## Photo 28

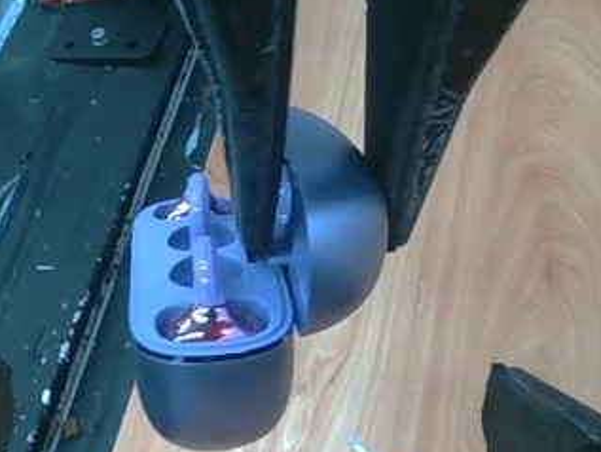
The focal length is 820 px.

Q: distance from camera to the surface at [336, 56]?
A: It's about 17.9 in away.
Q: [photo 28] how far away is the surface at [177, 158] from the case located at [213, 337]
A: approx 12.4 in
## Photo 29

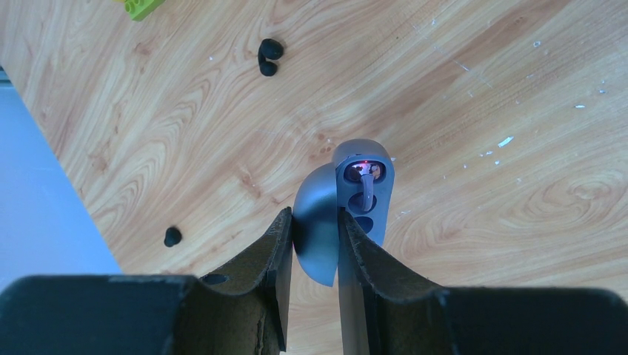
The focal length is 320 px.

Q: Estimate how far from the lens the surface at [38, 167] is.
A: Looks like 20.3 in.
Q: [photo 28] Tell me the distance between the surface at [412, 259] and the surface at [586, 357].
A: approx 3.4 in
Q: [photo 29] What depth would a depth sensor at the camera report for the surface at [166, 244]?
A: Roughly 14.8 in.
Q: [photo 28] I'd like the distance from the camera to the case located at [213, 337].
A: Depth: 4.9 in.
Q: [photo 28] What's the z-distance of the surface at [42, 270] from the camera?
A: Its depth is about 15.7 in.
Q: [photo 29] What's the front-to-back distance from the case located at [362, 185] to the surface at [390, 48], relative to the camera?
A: Roughly 2.6 in farther from the camera.
